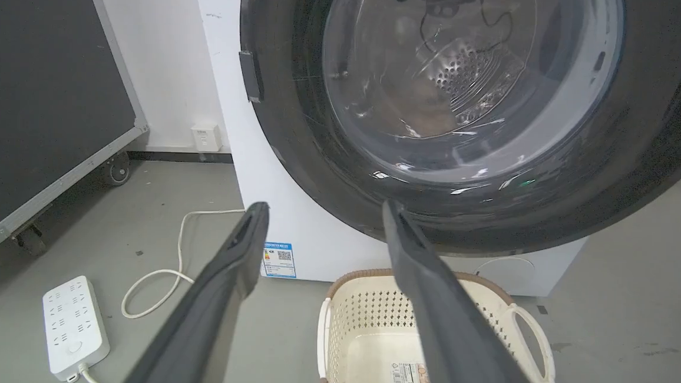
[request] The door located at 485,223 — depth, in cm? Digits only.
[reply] 41.9
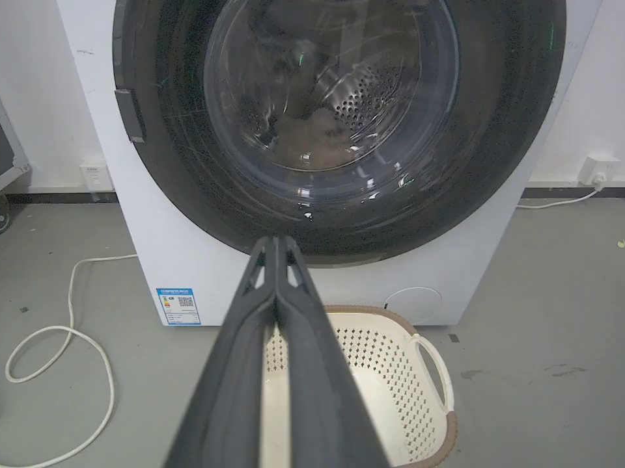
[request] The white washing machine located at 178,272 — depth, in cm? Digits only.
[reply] 54.8
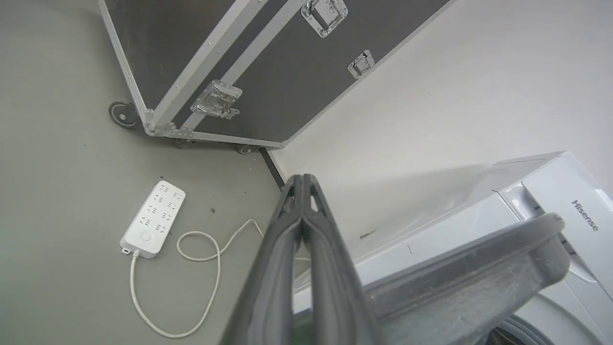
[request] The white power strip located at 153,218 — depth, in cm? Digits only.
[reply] 65.5
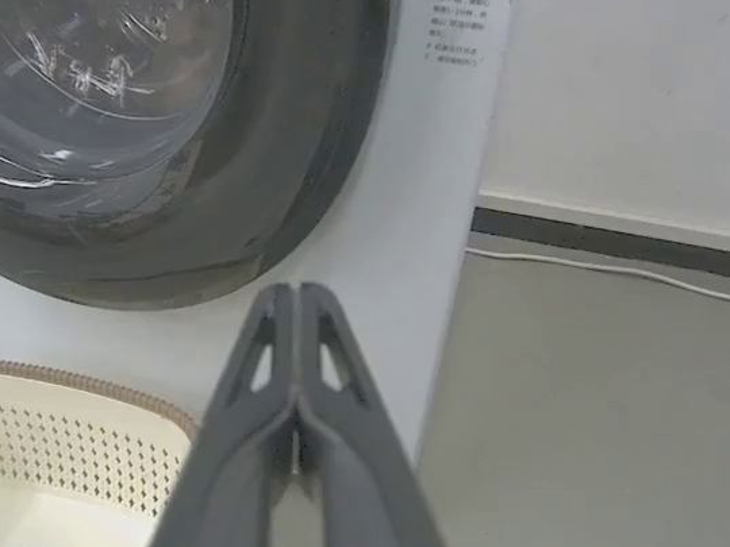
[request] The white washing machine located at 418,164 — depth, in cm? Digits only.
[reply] 41.9
